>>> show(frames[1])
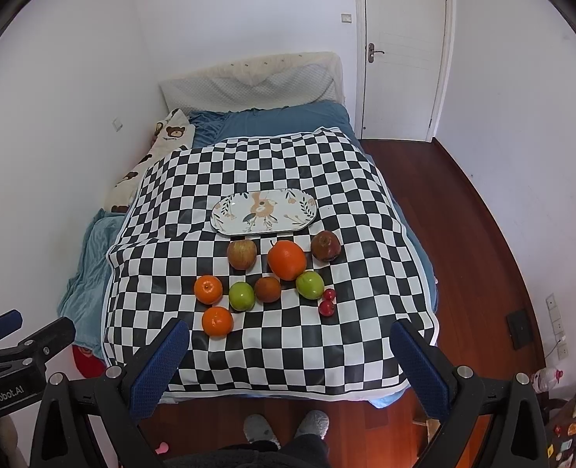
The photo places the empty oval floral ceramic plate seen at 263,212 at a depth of 64.3 centimetres.
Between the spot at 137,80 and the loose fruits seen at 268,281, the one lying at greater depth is the spot at 137,80.
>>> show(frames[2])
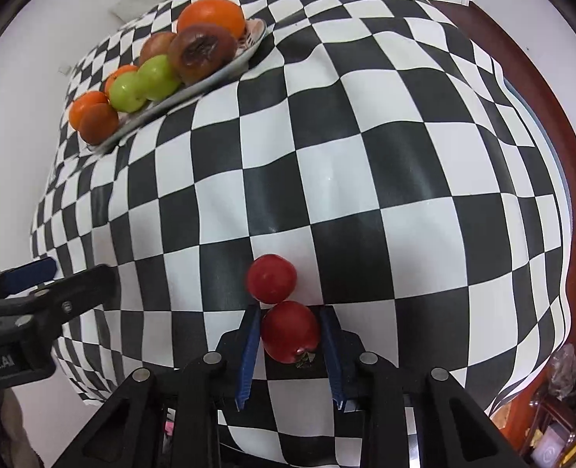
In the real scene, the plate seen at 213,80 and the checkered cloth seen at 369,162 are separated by 15.5 centimetres, point to point.
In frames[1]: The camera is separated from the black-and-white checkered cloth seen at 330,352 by 40.8 centimetres.
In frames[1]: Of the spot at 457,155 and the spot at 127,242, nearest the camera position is the spot at 127,242.
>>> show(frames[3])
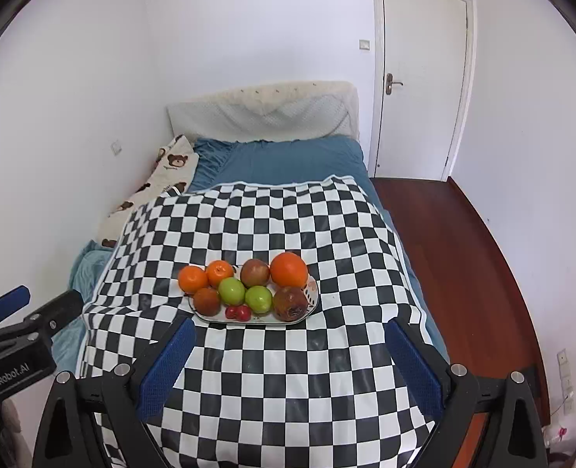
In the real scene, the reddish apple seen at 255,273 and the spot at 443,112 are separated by 218.7 centimetres, point to point.
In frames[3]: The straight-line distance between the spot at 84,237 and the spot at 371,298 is 137.8 centimetres.
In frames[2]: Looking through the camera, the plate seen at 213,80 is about 17.4 centimetres away.
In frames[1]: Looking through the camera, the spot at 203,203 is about 64.8 centimetres away.
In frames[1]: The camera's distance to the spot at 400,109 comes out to 196.3 centimetres.
